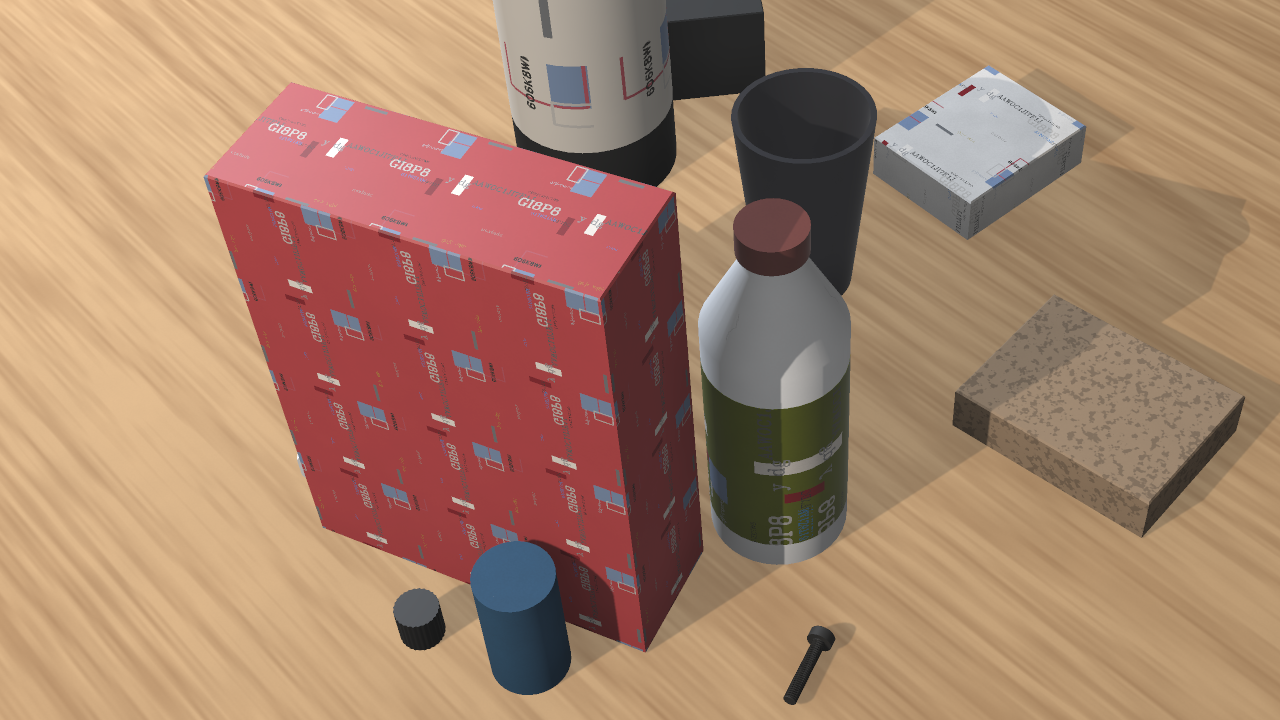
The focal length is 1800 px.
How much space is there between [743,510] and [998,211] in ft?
0.830

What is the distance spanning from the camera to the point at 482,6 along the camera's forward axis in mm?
1100

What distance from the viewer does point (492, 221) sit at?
648mm

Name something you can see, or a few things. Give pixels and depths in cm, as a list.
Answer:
- box (1097, 413): 82.1 cm

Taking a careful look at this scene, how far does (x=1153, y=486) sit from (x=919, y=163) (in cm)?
23.0

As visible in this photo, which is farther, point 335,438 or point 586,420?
point 335,438

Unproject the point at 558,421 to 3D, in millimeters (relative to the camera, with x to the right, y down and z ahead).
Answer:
(-31, 23, 684)

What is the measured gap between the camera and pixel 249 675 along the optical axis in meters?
0.791

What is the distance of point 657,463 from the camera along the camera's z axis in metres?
0.723

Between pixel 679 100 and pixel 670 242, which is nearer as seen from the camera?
pixel 670 242

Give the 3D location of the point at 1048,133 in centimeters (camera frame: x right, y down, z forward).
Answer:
(21.5, -11.9, 94.7)

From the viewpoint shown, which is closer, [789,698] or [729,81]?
[789,698]

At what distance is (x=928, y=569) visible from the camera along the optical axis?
2.632 feet

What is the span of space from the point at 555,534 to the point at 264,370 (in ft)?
0.776

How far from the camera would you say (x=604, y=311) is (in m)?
0.624

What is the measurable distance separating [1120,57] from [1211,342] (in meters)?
0.220

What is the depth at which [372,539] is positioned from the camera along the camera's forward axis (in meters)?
0.827

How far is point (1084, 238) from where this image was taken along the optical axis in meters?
0.932
